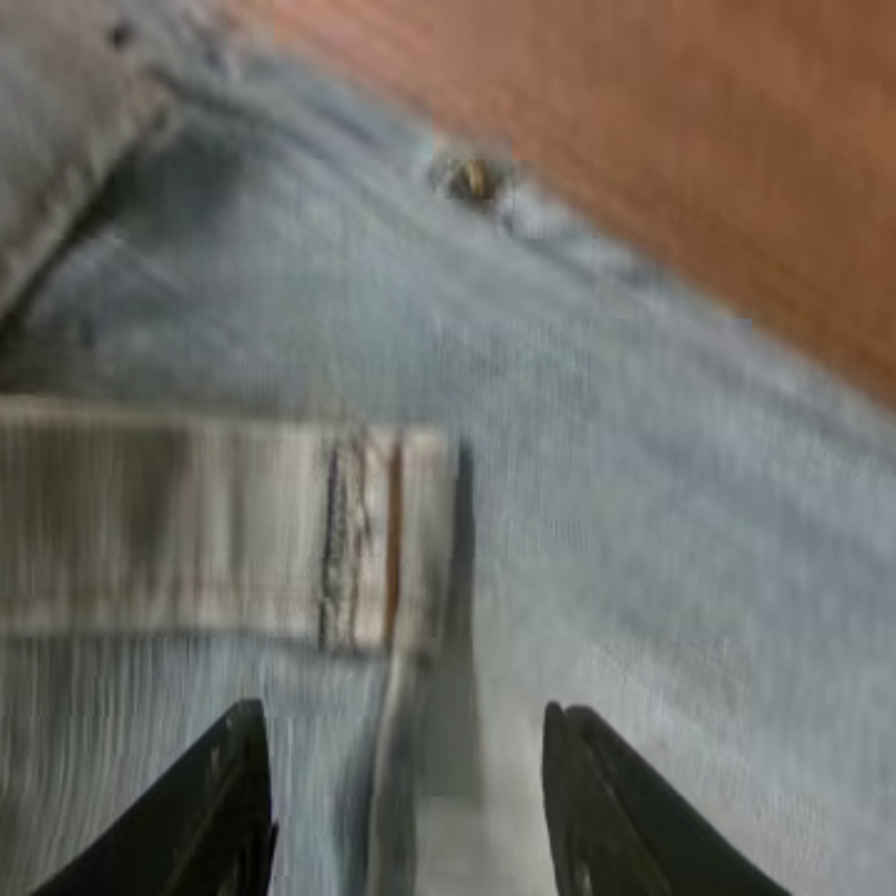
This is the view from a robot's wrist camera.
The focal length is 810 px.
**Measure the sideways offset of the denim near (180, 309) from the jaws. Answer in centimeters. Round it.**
left by 5 cm

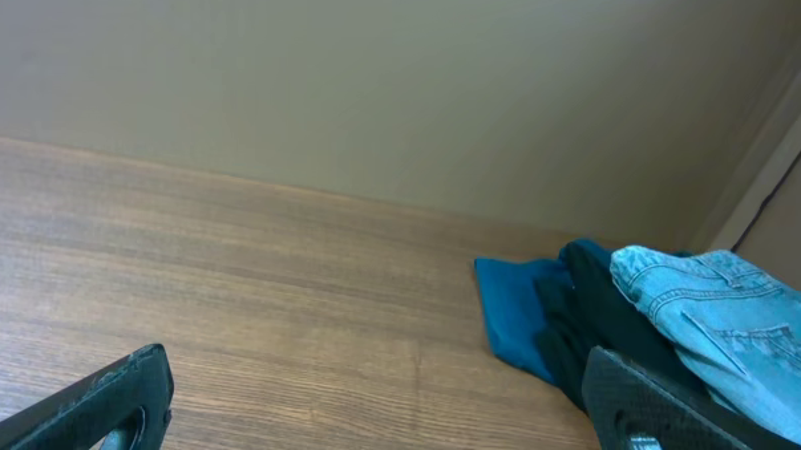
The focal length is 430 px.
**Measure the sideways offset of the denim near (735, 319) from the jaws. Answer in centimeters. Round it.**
right by 32 cm

